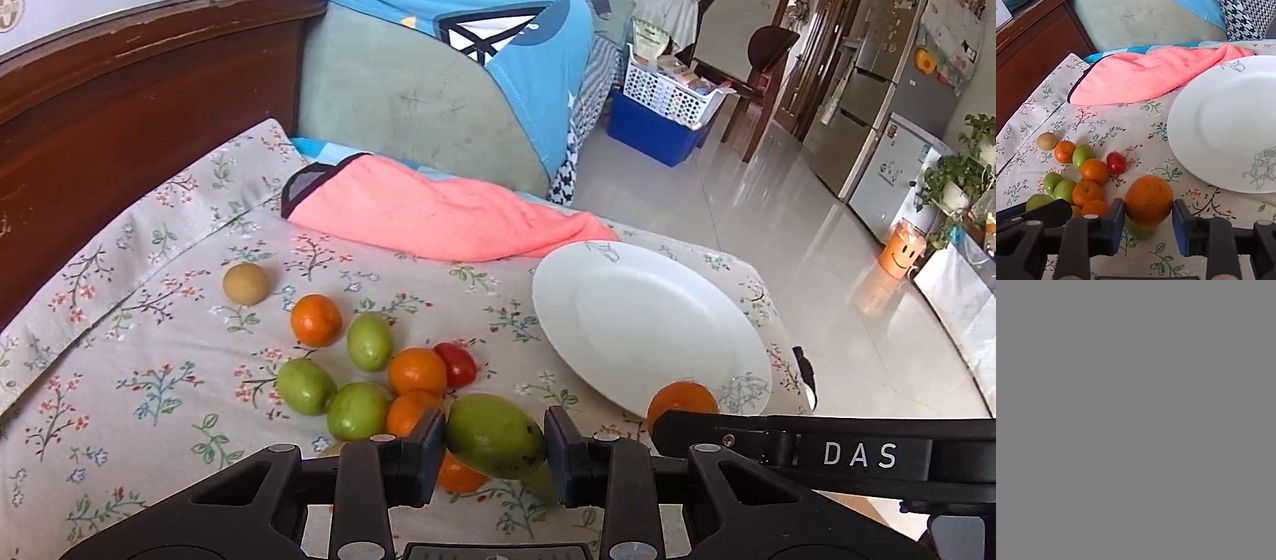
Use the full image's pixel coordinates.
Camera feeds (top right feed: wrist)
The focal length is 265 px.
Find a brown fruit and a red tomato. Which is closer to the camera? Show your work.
Brown fruit: pixel (1047, 140), depth ≈ 37.1 cm
Red tomato: pixel (1116, 162), depth ≈ 28.7 cm
Comparison: 28.7 < 37.1
Closer to the camera: red tomato
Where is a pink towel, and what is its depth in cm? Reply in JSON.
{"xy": [1150, 71], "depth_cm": 37.4}
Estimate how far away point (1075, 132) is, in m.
0.384
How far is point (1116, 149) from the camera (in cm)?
32.2
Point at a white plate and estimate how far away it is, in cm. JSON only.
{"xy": [1261, 121], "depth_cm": 26.1}
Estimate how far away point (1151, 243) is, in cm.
22.2
